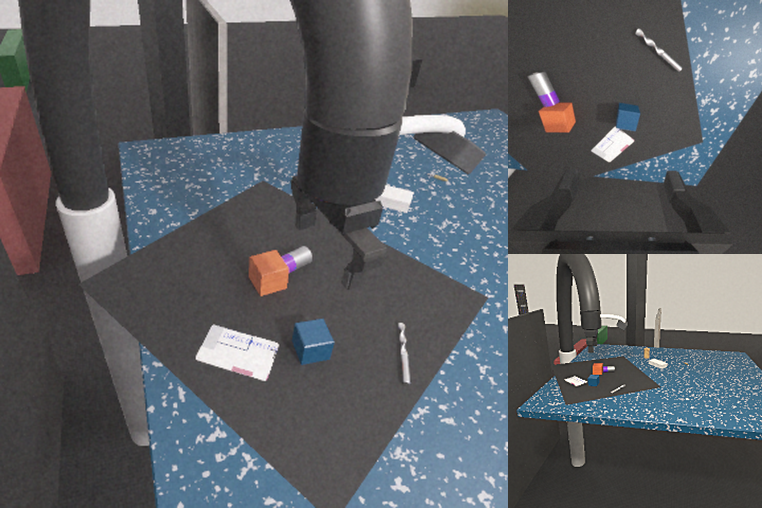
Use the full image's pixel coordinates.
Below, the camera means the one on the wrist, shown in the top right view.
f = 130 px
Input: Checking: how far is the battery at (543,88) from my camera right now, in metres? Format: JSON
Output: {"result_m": 0.192}
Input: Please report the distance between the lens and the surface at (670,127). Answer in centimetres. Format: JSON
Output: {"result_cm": 27.7}
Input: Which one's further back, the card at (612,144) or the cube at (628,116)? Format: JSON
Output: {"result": "card"}
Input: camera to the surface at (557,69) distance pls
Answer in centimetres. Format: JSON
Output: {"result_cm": 20.1}
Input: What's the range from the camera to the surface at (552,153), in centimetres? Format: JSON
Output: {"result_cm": 28.8}
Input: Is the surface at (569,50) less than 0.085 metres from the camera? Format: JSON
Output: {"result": false}
